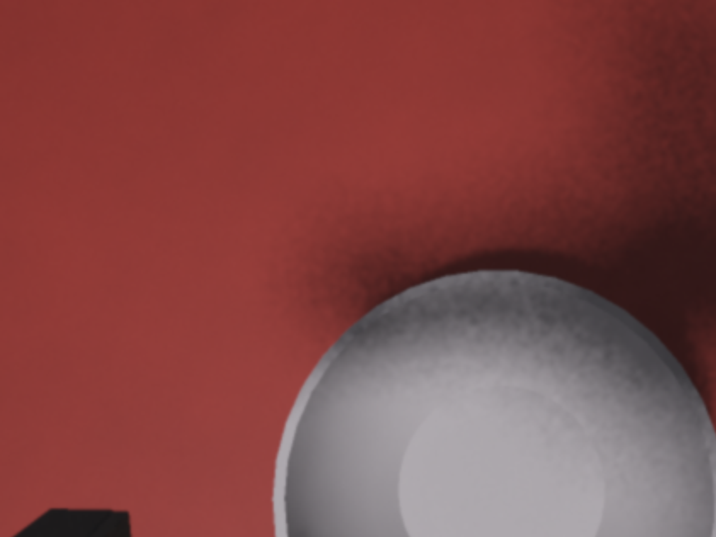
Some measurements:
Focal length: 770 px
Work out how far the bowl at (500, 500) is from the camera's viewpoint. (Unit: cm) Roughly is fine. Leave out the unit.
22
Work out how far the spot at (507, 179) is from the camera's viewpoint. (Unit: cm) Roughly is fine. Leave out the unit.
26
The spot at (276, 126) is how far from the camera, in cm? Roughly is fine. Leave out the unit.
28
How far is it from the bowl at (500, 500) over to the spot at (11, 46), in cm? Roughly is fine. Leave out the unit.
25
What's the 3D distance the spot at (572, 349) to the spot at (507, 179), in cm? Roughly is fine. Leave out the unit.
7
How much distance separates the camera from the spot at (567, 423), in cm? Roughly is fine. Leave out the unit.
23
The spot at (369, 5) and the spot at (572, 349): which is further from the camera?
spot at (369, 5)
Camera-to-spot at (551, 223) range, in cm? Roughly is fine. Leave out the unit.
25
